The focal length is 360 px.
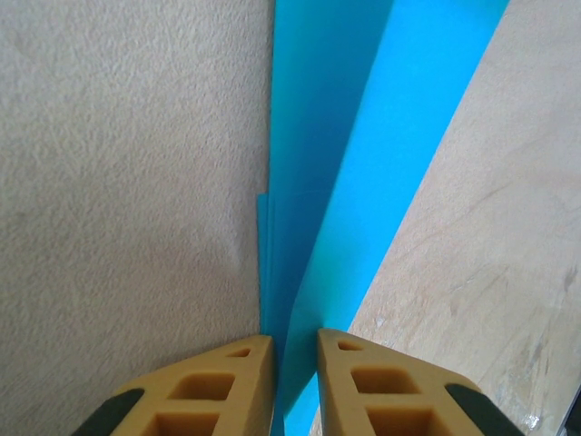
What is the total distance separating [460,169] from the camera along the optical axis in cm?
13.5

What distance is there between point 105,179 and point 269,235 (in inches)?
1.48

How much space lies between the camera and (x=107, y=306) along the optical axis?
6.9cm

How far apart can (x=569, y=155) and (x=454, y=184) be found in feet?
0.40

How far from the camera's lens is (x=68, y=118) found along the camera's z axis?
61mm

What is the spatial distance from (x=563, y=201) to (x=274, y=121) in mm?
207

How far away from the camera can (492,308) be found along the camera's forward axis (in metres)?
0.17

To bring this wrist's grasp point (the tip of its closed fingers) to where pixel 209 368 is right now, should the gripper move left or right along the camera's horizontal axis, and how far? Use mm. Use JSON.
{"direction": "left", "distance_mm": 17}

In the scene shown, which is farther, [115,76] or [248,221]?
[248,221]

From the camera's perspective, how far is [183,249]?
0.250 ft

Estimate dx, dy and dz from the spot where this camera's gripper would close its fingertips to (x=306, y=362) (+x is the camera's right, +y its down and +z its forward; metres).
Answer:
(0.004, 0.005, 0.001)

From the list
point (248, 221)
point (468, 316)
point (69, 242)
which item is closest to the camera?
point (69, 242)

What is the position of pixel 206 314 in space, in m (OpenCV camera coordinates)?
(-0.019, 0.023, 0.082)

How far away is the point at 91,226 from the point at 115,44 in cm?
3.3

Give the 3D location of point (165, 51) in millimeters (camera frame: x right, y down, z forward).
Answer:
(-23, -32, 68)

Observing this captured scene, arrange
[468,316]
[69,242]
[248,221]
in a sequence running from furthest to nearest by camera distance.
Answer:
1. [468,316]
2. [248,221]
3. [69,242]

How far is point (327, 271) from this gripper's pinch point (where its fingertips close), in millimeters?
22

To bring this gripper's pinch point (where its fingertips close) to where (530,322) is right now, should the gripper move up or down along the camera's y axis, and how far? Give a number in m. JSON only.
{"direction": "down", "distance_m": 0.028}

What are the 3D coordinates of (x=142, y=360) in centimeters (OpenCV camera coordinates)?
(-3.0, 3.1, 7.4)

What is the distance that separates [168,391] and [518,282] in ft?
0.62

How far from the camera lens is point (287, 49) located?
79mm

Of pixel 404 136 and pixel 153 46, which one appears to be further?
pixel 404 136

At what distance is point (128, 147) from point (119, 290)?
0.03m

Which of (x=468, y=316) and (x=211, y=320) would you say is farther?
(x=468, y=316)

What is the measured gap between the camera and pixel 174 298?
0.251 ft

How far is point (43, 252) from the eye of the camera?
6.1cm

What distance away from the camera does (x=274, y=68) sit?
8.0 cm
